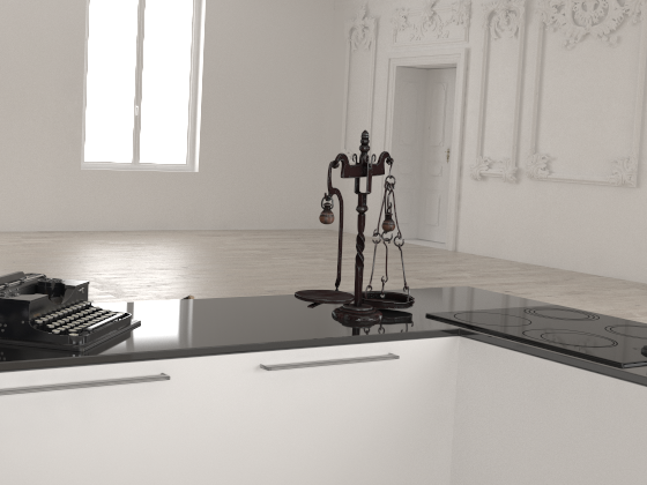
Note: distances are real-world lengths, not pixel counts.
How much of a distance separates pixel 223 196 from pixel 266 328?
1229 cm

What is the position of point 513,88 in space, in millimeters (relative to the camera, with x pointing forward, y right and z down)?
(12560, 2271, -1860)

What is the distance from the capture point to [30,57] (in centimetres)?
1271

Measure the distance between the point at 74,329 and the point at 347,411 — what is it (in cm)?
69

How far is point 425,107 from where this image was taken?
578 inches

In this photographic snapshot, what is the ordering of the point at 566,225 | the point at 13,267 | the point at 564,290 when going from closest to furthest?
the point at 13,267
the point at 564,290
the point at 566,225

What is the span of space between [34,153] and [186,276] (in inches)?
171

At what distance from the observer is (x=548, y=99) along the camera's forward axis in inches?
478

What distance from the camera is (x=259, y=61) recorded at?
14.7 meters

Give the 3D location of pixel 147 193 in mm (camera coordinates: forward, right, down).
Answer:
(13899, -2423, -676)

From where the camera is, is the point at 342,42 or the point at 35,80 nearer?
the point at 35,80

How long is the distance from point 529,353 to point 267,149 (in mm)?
12697

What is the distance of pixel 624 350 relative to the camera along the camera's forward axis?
95.1 inches

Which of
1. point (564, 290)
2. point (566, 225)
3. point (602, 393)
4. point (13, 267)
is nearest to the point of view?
point (602, 393)

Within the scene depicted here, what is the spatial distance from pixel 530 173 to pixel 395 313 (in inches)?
386

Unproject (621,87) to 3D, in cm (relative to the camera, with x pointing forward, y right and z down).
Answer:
(1133, 317, -167)

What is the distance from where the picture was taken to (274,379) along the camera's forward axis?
90.4 inches

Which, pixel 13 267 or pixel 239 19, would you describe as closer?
pixel 13 267

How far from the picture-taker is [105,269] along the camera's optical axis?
9.76m

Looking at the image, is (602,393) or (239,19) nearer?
(602,393)

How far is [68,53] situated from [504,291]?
6592mm

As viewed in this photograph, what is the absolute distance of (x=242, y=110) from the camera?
1464 centimetres

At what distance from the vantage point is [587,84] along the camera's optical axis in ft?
38.3
